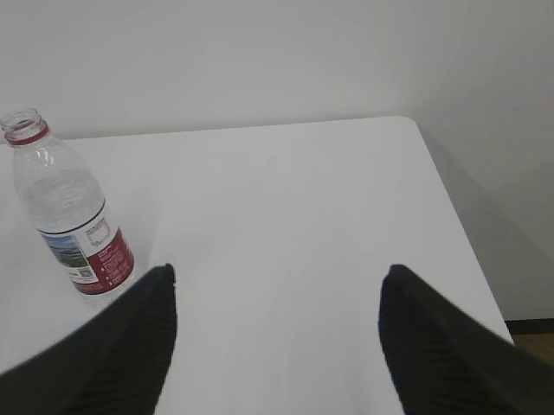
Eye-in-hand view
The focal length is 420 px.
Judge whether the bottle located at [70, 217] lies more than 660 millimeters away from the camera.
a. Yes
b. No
b
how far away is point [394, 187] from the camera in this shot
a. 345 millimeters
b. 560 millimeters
b
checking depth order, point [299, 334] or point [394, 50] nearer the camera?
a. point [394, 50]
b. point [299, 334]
b
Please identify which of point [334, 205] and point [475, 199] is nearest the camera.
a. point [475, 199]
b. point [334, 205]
b
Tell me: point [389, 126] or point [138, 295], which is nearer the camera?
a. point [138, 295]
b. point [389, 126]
a
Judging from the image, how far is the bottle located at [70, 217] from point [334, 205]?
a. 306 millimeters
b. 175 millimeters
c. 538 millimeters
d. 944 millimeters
a
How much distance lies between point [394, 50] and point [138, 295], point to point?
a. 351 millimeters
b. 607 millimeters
b
